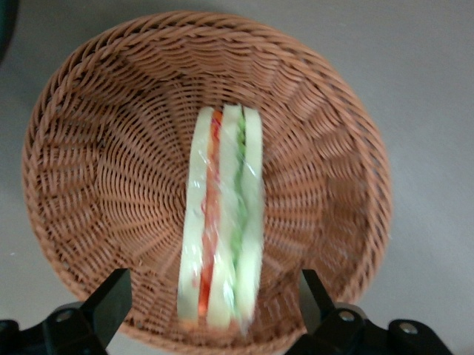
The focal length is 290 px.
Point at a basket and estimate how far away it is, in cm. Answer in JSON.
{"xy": [97, 148], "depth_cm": 26.7}
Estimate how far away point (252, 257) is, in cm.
17.7
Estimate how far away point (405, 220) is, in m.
0.268
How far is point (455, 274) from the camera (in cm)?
27.9
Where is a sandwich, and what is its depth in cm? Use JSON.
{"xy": [222, 222], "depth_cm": 17.8}
